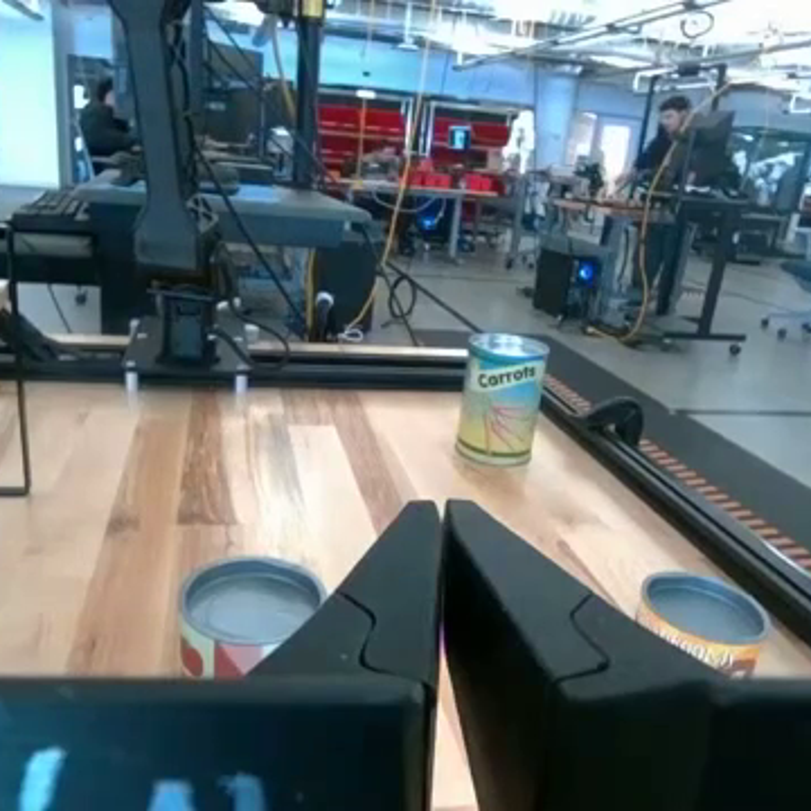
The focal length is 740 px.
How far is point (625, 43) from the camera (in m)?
4.70
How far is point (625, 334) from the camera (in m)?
5.12
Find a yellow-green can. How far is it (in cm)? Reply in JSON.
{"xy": [505, 357], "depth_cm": 59.8}
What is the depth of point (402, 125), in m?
4.62
